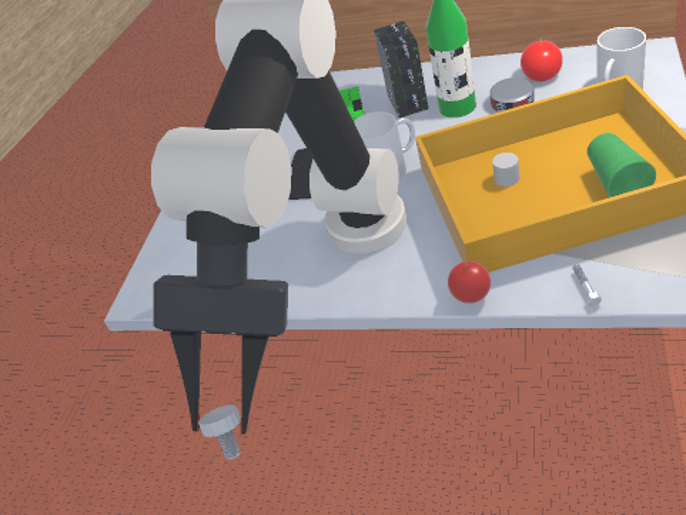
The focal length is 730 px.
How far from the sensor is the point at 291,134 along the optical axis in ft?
5.068

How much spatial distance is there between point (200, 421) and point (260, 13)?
1.626ft

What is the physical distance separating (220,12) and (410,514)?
1.402 m

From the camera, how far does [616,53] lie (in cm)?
130.1

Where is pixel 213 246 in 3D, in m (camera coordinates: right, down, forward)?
(-0.144, -0.013, 0.812)

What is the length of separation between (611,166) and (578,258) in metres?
0.161

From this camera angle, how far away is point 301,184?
1.400 meters

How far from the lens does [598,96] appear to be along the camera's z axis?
131.4 centimetres

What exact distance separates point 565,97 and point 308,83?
56.7 centimetres

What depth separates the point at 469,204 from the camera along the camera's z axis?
1261 millimetres

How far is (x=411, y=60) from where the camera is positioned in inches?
55.77

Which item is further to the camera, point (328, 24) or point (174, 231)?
point (174, 231)

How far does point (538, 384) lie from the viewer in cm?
205.6

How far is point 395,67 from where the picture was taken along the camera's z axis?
1.420 meters

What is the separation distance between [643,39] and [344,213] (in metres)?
0.644

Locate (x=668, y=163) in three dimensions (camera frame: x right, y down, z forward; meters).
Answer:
(0.550, -0.159, 1.222)

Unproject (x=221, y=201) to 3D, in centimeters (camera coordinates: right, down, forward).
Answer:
(-12.8, -5.9, 77.5)

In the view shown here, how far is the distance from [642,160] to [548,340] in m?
1.108

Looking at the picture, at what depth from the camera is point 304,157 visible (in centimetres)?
146.1
